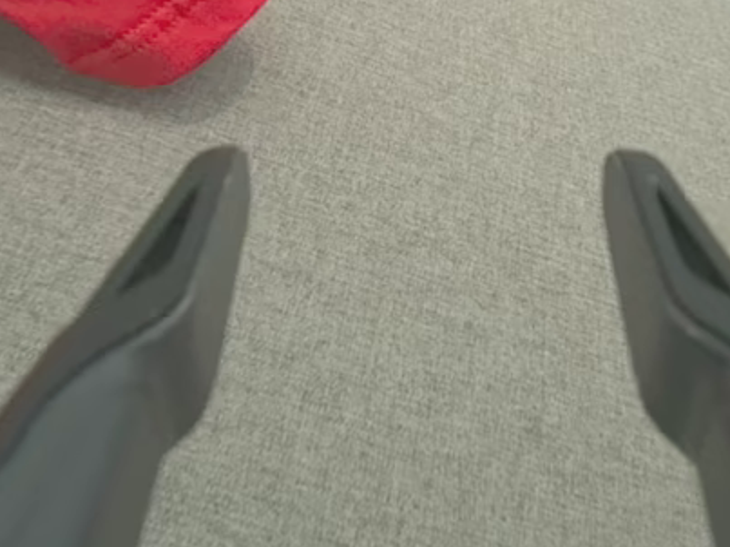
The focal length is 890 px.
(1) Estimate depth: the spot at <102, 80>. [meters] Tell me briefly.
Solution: The camera sees the spot at <102, 80> at a depth of 0.23 meters.
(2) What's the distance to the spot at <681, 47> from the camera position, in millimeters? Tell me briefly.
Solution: Seen from the camera, the spot at <681, 47> lies at a depth of 327 millimeters.
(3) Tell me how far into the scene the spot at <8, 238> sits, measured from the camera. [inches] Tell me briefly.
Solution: Looking through the camera, the spot at <8, 238> is about 8 inches away.
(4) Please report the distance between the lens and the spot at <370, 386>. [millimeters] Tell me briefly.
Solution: Seen from the camera, the spot at <370, 386> lies at a depth of 209 millimeters.
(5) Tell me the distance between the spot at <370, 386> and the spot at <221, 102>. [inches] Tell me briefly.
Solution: The distance separating the spot at <370, 386> and the spot at <221, 102> is roughly 3 inches.
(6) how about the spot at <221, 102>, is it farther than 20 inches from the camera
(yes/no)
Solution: no
